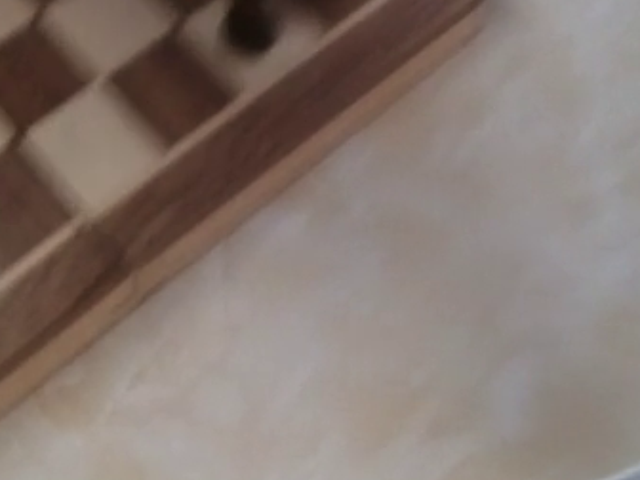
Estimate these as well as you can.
Query: What's the depth to the spot at pixel (92, 111), in millimetres?
Result: 268 millimeters or so.
Query: Using depth, how far is the spot at pixel (202, 204) from the spot at pixel (109, 185), in millimetres?
Result: That's roughly 26 millimeters.
Query: What's the camera depth reading for the spot at pixel (423, 193), in millimetres?
Result: Around 294 millimeters.
Query: What is the depth value of the spot at pixel (239, 334), in millimetres?
Result: Around 275 millimeters.
Query: Can you tell how far the spot at pixel (202, 204) is from the camera, in millimetres?
Result: Roughly 260 millimeters from the viewpoint.
Query: The spot at pixel (450, 298) — depth, in millimetres?
Result: The camera is 283 millimeters from the spot at pixel (450, 298).
Query: The spot at pixel (423, 193) to the spot at pixel (450, 298), how far, in millimetres?
Result: I'd say 34 millimeters.
Query: How far from the camera would you say the spot at pixel (288, 402) is, in millimetres?
Result: Roughly 269 millimeters.
